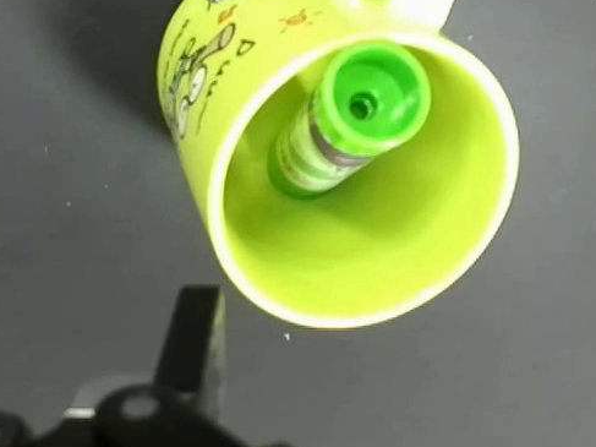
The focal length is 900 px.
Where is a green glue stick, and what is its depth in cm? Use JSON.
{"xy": [365, 110], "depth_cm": 23.1}
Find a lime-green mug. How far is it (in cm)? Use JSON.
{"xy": [338, 257], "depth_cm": 27.7}
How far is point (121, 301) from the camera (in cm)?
34.1
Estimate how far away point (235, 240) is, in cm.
25.3
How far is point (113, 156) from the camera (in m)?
0.313
